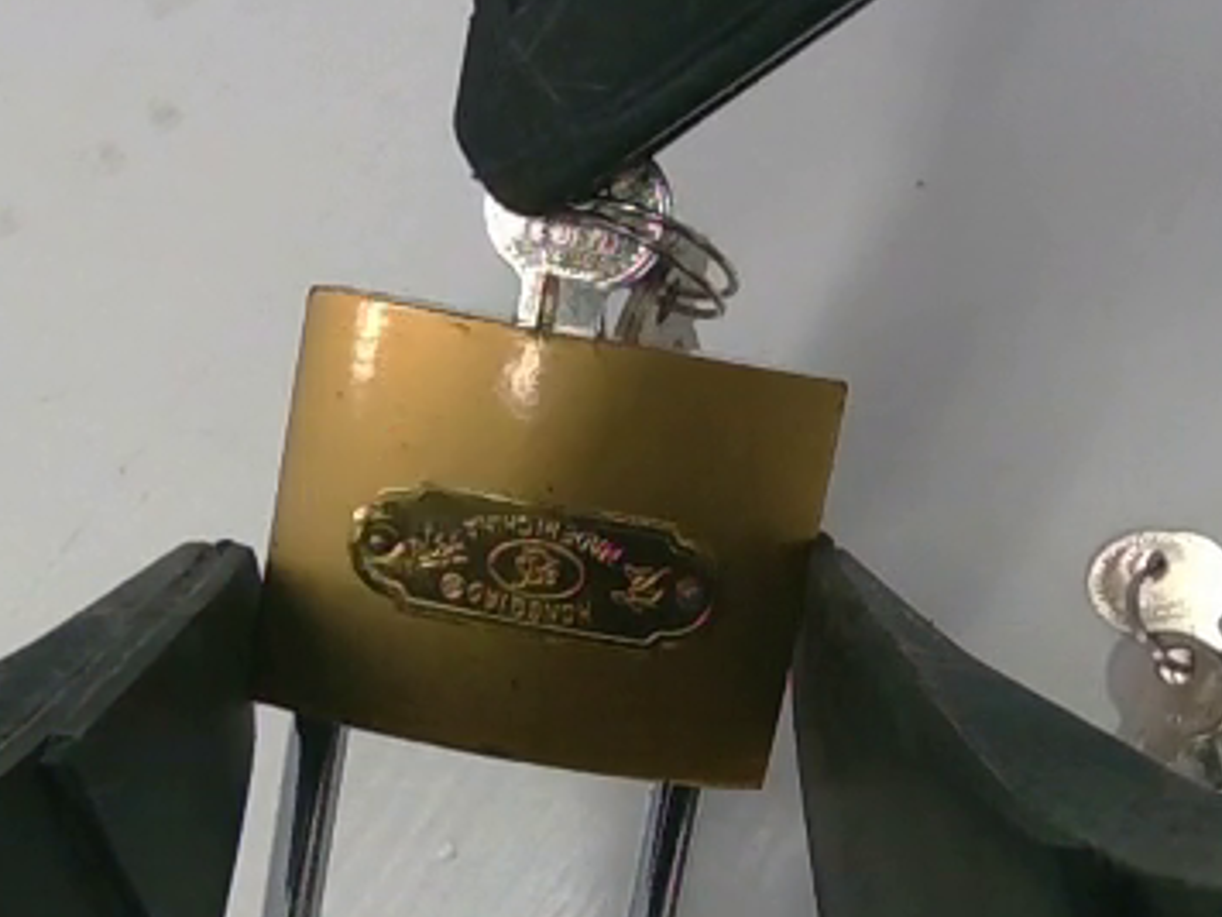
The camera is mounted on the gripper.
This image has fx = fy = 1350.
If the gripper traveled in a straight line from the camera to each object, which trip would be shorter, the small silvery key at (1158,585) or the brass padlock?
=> the brass padlock
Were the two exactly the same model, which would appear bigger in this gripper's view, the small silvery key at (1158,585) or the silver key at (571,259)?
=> the silver key
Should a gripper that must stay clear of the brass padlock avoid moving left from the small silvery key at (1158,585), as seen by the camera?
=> yes
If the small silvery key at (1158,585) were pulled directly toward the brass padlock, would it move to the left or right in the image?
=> left
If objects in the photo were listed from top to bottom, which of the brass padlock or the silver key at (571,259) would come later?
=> the brass padlock
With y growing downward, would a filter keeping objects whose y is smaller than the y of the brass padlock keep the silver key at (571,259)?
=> yes
